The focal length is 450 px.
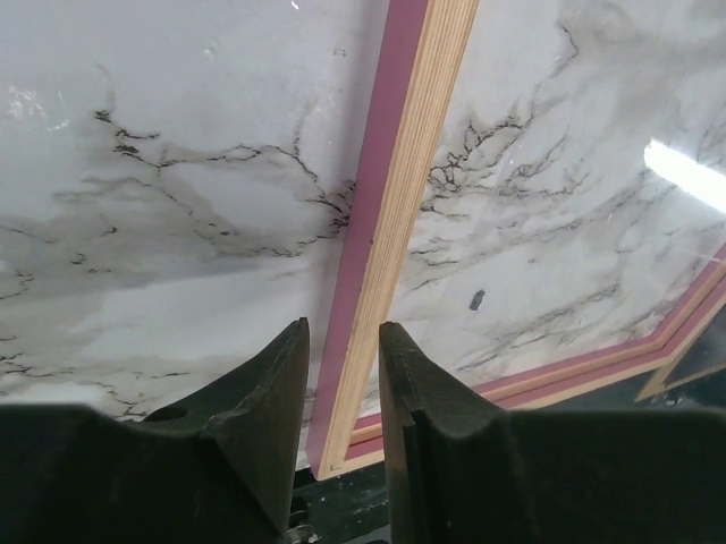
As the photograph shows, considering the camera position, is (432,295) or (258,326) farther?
(432,295)

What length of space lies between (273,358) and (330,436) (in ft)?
0.451

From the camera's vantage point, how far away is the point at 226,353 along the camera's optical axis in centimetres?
18.6

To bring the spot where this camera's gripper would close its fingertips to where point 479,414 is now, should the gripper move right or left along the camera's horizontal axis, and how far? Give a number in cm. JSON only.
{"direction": "right", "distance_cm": 2.5}

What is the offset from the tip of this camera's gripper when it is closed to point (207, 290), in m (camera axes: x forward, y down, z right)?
(0.013, -0.014, -0.052)

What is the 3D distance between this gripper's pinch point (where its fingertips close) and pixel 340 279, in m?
0.037

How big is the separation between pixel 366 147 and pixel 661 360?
0.366m

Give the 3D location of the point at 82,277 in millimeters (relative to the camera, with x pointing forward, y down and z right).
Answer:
(139, 0, -89)

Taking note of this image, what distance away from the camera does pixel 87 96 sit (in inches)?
4.31

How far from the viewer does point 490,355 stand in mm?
286

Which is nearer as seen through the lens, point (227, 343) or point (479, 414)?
point (479, 414)

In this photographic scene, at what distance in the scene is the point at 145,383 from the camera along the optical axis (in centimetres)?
17.9

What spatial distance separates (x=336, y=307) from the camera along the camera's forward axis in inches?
7.48

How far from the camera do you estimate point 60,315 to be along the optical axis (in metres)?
0.144

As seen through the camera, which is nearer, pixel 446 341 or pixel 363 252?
pixel 363 252

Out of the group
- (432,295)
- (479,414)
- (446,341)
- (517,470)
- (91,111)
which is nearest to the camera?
(517,470)

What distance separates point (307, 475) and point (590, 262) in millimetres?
223

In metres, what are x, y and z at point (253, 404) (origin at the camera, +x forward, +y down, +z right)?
(0.079, 0.023, -0.020)

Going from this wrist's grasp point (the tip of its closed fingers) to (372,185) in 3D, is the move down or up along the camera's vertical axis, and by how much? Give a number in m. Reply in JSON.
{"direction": "up", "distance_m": 0.049}

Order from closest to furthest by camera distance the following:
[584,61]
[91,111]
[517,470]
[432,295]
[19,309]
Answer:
[517,470] < [91,111] < [19,309] < [584,61] < [432,295]

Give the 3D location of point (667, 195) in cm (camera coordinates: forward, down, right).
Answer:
(25.1, -4.7, 17.2)

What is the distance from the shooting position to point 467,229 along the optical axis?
19.9 cm

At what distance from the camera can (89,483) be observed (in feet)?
0.107

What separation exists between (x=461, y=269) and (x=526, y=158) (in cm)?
5.9

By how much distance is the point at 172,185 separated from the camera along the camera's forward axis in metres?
0.132

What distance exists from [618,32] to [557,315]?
0.174 m

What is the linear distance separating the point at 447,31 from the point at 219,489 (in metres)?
0.116
